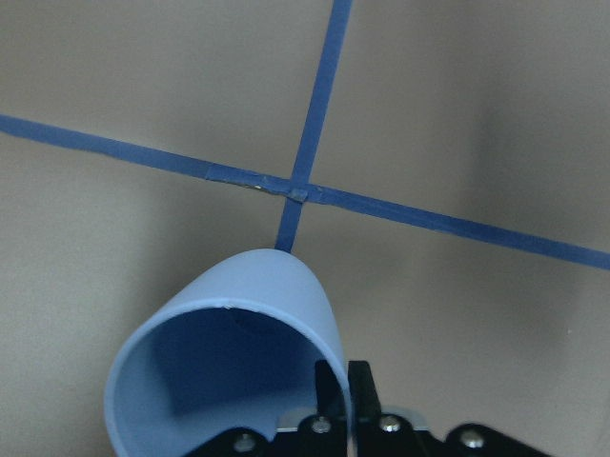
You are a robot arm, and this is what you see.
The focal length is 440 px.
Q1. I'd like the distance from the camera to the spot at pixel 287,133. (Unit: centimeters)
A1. 24.3 cm

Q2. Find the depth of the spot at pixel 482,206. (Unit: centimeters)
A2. 25.4 cm

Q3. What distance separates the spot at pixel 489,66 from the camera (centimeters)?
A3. 25.1 cm

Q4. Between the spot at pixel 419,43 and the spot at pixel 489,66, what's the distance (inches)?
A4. 1.7 in

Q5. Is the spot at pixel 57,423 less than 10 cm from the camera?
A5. no

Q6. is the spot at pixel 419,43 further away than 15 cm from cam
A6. yes

